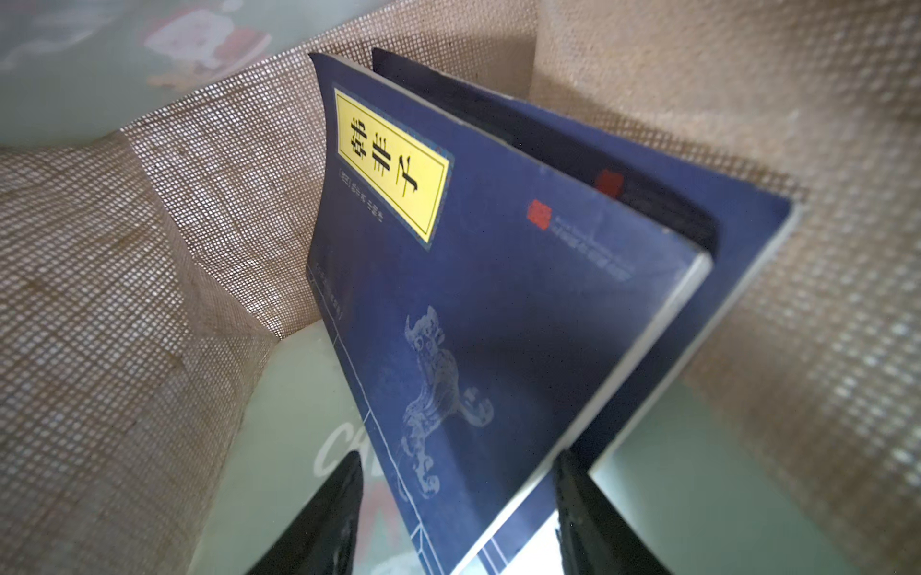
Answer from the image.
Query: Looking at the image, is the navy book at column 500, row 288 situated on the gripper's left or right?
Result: Right.
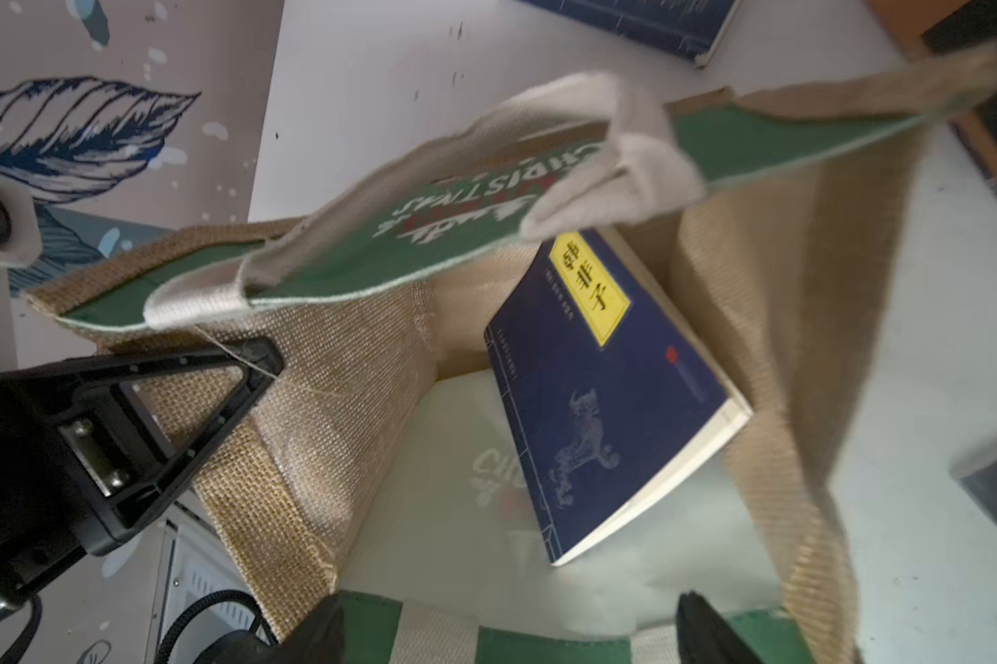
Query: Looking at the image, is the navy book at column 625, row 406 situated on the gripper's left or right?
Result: Right.
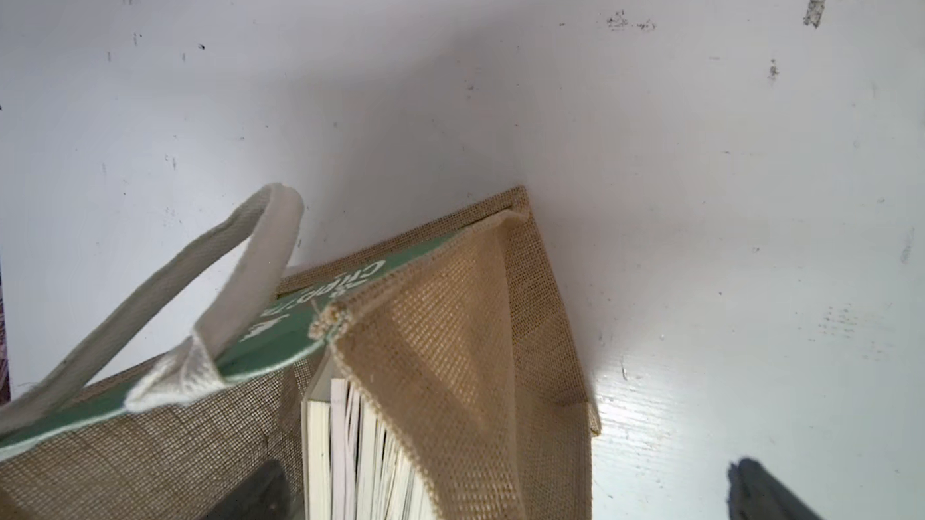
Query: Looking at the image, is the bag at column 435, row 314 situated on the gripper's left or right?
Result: Left.
